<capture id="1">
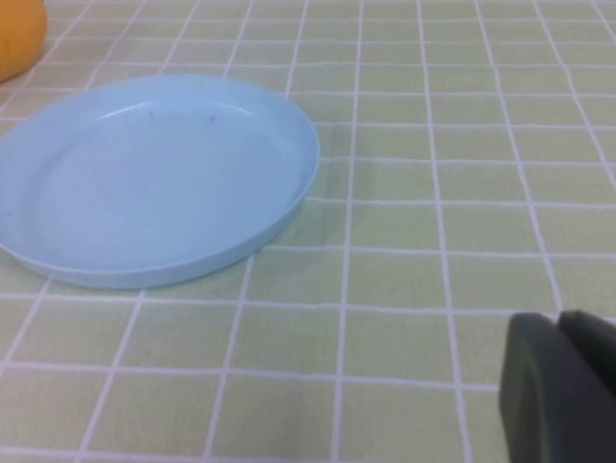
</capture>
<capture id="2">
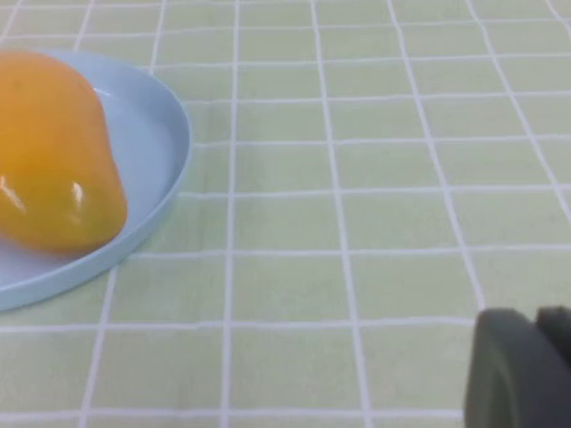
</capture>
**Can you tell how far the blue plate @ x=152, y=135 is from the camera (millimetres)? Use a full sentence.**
The distance from the camera to the blue plate @ x=152, y=135 comes out to 410 millimetres.

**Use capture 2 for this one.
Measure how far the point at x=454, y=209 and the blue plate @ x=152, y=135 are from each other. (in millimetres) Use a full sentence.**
The real-world distance between the point at x=454, y=209 and the blue plate @ x=152, y=135 is approximately 158 millimetres.

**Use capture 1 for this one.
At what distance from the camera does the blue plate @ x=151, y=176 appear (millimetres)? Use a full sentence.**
Relative to the camera, the blue plate @ x=151, y=176 sits at a depth of 401 millimetres.

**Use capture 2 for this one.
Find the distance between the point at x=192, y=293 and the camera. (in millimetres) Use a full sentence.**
Measured from the camera, the point at x=192, y=293 is 327 millimetres away.

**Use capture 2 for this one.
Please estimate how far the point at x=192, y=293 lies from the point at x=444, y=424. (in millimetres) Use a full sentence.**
A straight line from the point at x=192, y=293 to the point at x=444, y=424 would be 113 millimetres long.

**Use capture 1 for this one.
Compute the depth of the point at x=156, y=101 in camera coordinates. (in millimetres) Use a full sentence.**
The camera sees the point at x=156, y=101 at a depth of 462 millimetres.

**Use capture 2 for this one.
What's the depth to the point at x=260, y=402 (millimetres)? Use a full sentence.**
The distance from the camera to the point at x=260, y=402 is 284 millimetres.

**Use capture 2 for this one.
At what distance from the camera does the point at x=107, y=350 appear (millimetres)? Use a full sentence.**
The depth of the point at x=107, y=350 is 303 millimetres.

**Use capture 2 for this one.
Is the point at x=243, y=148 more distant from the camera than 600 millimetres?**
no

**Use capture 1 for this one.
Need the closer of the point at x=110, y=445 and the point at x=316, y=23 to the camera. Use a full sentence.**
Between the point at x=110, y=445 and the point at x=316, y=23, the lens is nearest to the point at x=110, y=445.

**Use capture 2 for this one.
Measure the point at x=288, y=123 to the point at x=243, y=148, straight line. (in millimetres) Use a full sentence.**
From the point at x=288, y=123 to the point at x=243, y=148 it is 34 millimetres.

